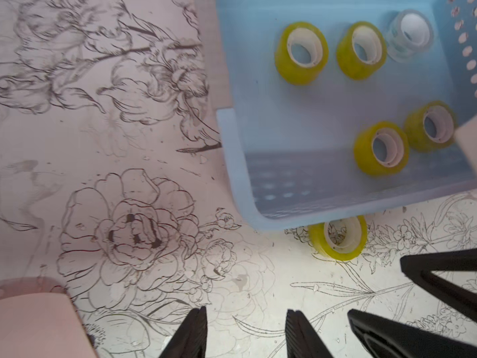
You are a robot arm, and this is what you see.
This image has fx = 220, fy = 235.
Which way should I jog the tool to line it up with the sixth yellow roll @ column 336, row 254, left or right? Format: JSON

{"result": "right"}

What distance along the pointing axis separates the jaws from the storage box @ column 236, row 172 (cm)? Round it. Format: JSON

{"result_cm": 5}

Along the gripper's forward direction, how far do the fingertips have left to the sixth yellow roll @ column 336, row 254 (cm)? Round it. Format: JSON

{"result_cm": 9}

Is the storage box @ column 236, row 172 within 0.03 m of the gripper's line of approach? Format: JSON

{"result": false}

